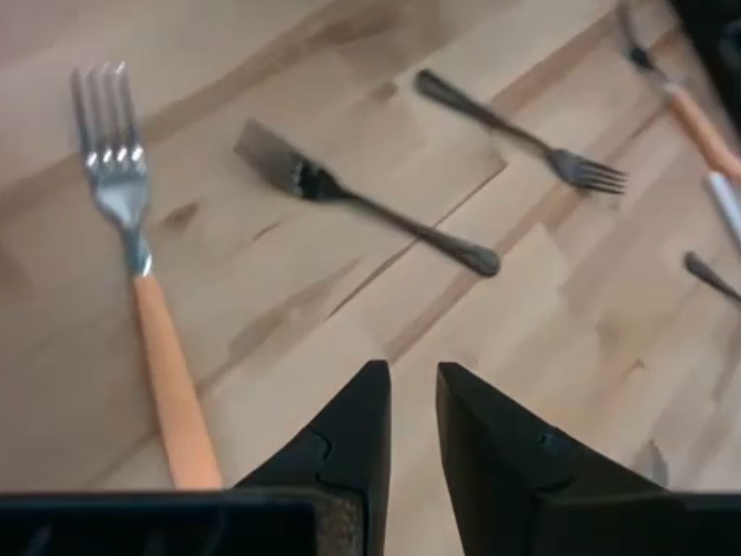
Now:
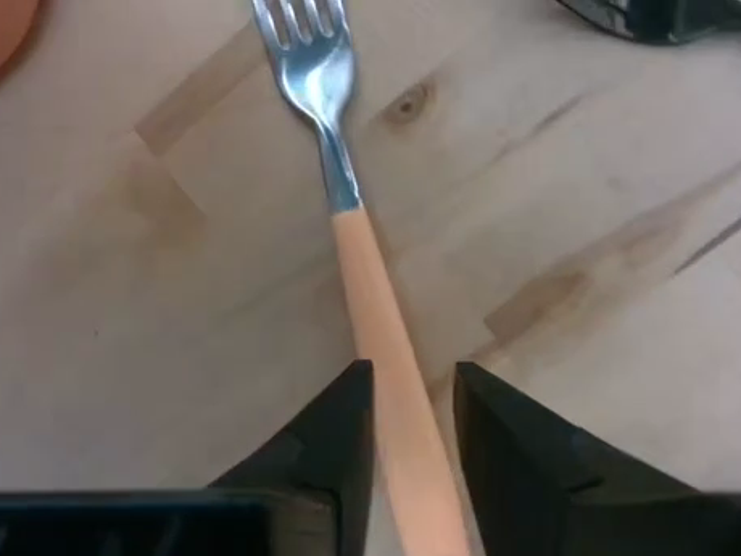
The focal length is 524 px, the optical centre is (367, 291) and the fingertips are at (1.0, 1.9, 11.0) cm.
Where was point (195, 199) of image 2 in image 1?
[21, 263]
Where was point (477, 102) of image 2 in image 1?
[221, 219]
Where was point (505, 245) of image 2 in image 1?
[239, 300]
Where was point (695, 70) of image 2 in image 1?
[329, 215]
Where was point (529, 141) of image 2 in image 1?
[251, 243]
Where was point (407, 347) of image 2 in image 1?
[182, 360]
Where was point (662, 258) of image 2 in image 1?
[319, 310]
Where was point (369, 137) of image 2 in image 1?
[155, 233]
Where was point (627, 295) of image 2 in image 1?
[305, 329]
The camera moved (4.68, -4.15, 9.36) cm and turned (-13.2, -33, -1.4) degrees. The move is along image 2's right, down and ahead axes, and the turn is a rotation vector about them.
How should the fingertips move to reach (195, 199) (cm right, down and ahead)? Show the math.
In image 1: (21, 263)
Lens distortion: small
Corrected for the turn = (21, 263) rotated by (13.2, 33, 1.4) degrees = (361, 147)
Parallax in x = 361 - 195 = 166 px
Pixels from centre = 361 - 367 = -6 px
Depth = (focal length * move right - pixels from centre * move ahead) / parallax = (524 * 4.68 - (-6) * 9.36) / 166 = (2452.32 - (-56.16)) / 166 = 2508.48 / 166 = 15.1 cm
Right of the camera = (x - centre x) * depth / focal length = (195 - 367) * 15.1 / 524 = -5.0 cm
Down from the camera = (y - centre y) * depth / focal length = (199 - 291) * 15.1 / 524 = -2.7 cm
Offset = (right, down, depth) - fingertips = (-5.0, -2.7, 15.1) - (1.0, 1.9, 11.0) = (-6.0, -4.6, 4.1) cm
Between the fingers? no
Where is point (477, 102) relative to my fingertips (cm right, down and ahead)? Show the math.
In image 1: (221, 219)
Lens distortion: small
Corrected for the turn = (221, 219) rotated by (13.2, 33, 1.4) degrees = (537, 85)
Parallax in x = 537 - 477 = 60 px
Pixels from centre = 537 - 367 = 170 px
Depth = (focal length * move right - pixels from centre * move ahead) / parallax = (524 * 4.68 - 170 * 9.36) / 60 = (2452.32 - 1591.2) / 60 = 861.12 / 60 = 14.4 cm
Right of the camera = (x - centre x) * depth / focal length = (477 - 367) * 14.4 / 524 = 3.0 cm
Down from the camera = (y - centre y) * depth / focal length = (102 - 291) * 14.4 / 524 = -5.2 cm
Offset = (right, down, depth) - fingertips = (3.0, -5.2, 14.4) - (1.0, 1.9, 11.0) = (2.0, -7.1, 3.4) cm
Between the fingers? no
